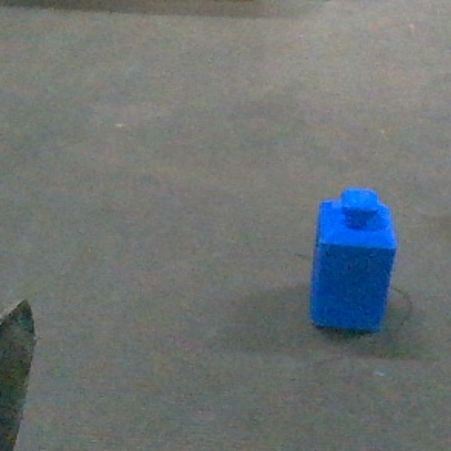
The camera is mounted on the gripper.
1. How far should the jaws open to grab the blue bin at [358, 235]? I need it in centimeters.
4.7 cm
